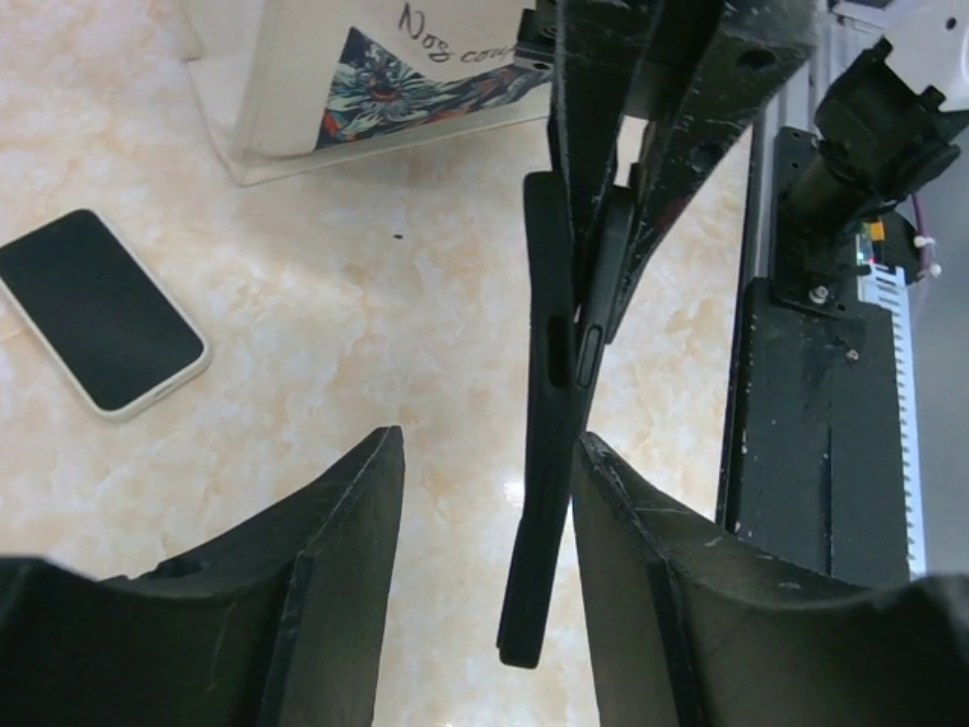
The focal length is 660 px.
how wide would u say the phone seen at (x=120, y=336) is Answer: around 7.3 centimetres
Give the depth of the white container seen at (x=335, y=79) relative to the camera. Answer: around 40.8 centimetres
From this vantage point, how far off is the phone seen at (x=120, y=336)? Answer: around 40.0 centimetres
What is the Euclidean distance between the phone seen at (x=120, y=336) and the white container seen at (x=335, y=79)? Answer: around 20.8 centimetres
